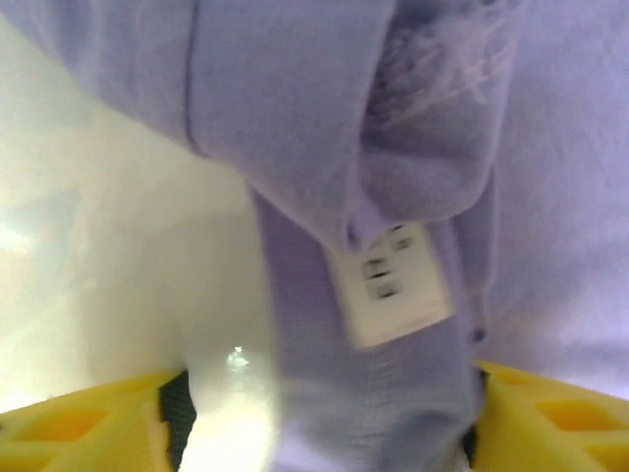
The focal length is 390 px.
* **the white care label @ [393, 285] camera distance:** 77mm.
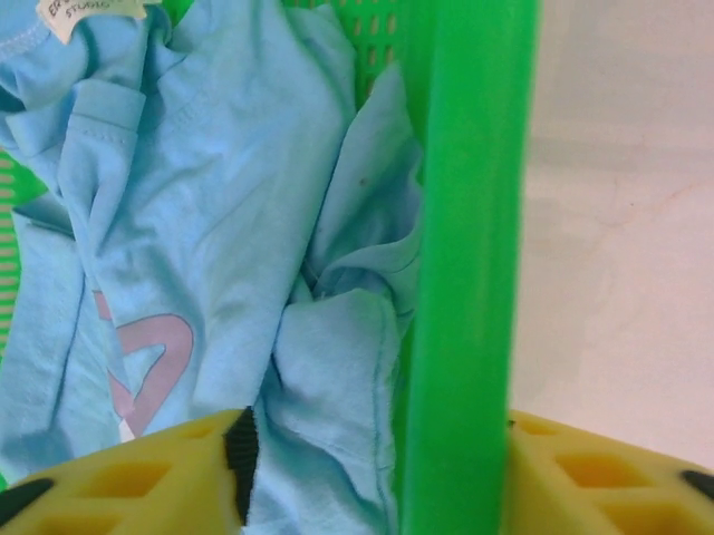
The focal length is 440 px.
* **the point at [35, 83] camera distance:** 170mm.
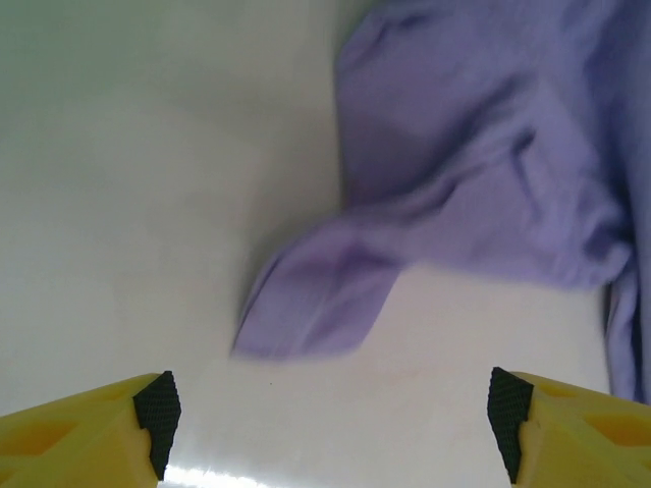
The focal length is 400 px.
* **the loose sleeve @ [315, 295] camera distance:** 169mm.
